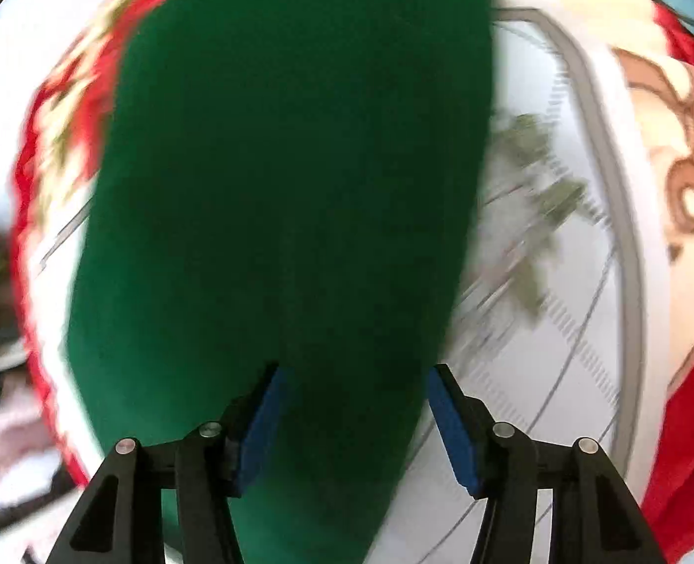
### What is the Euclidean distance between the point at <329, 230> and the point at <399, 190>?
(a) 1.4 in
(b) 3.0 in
a

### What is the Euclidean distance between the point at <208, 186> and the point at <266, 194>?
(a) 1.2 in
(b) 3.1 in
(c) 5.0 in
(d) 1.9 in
a

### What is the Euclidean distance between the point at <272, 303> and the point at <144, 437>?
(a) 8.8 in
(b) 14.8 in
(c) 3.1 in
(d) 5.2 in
d

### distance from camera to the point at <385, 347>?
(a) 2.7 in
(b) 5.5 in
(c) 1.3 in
b

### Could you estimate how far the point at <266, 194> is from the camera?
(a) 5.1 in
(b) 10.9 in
a

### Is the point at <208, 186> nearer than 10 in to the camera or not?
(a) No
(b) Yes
b

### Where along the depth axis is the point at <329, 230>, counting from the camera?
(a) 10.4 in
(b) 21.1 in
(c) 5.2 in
c

